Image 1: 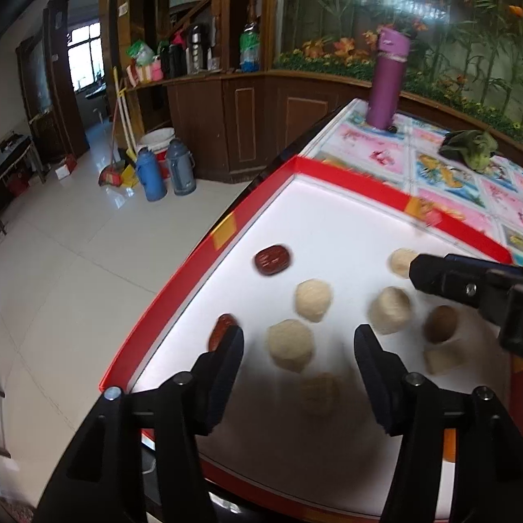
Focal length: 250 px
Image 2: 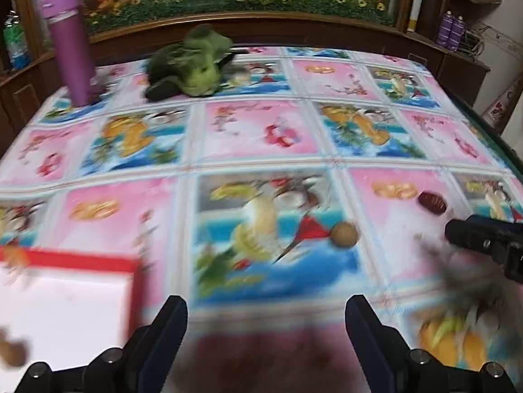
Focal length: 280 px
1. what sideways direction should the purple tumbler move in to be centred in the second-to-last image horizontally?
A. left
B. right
A. left
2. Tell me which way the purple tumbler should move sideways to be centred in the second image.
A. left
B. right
B. right
